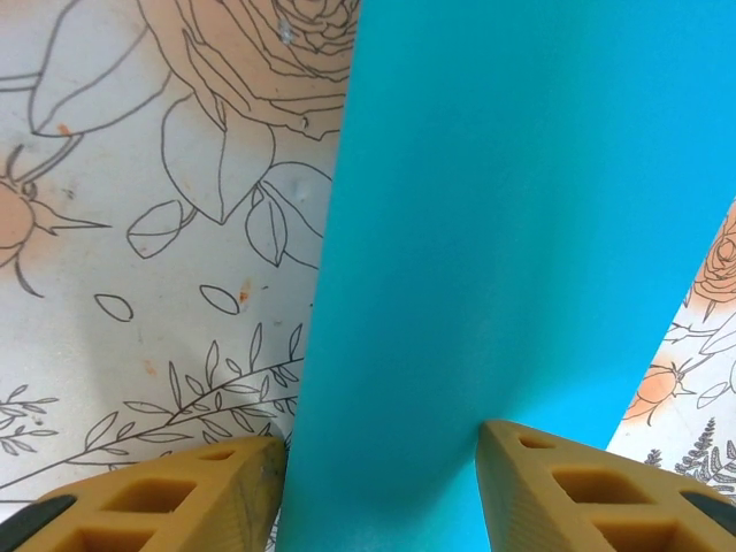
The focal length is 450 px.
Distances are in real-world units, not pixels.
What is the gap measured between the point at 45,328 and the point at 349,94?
0.06m

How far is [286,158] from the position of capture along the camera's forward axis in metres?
0.07

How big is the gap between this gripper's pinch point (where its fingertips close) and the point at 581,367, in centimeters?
5.0

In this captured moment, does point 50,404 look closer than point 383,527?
Yes

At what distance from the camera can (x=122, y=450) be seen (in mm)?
81

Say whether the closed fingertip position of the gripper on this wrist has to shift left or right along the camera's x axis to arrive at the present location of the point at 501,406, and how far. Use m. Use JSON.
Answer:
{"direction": "right", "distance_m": 0.028}

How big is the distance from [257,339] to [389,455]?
36 mm

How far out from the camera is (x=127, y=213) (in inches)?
2.54

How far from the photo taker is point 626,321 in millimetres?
99

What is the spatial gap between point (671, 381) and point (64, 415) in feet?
0.44

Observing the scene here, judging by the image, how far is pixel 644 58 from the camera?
0.248 feet

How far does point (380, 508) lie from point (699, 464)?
0.11 meters

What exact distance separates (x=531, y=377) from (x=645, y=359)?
33mm

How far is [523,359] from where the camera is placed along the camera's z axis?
0.303ft

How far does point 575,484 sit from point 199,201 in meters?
0.07

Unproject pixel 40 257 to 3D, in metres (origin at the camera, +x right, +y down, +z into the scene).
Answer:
(-0.046, -0.003, 0.064)

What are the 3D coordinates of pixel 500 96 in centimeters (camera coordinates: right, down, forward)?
(2.1, -2.8, 7.0)

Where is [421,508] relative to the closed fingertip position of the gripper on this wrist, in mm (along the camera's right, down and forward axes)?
(11, 16, 6)

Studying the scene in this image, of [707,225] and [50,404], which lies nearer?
[50,404]

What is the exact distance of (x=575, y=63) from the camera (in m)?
0.07

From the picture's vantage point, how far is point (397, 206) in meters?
0.07

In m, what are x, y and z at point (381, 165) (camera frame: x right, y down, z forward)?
(0.003, -0.017, 0.070)

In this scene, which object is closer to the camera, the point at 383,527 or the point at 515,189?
the point at 515,189

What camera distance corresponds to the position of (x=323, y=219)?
0.07 m

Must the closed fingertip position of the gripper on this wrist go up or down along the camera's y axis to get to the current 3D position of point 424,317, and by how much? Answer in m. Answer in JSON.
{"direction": "up", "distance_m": 0.027}
